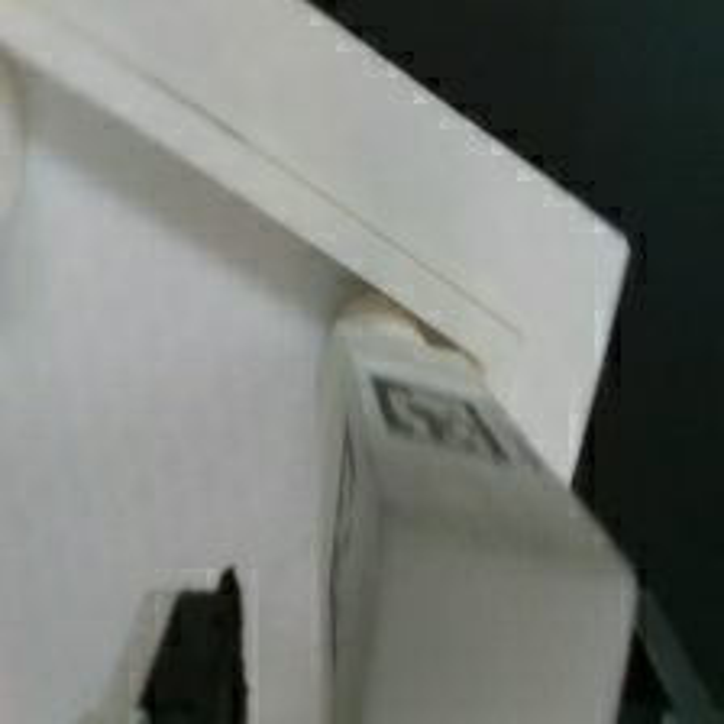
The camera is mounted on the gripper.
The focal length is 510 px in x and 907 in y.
In this image, the depth of the surface at x=211, y=564 is roughly 155 mm.
The surface at x=690, y=227 has a depth from the camera of 154 mm.
Of the two, the surface at x=334, y=244 and the surface at x=147, y=324, the farther is the surface at x=147, y=324.
Of the two, the surface at x=350, y=214 and the surface at x=185, y=324, the farther is the surface at x=185, y=324.
In camera coordinates, the surface at x=111, y=625 has a depth of 155 mm.
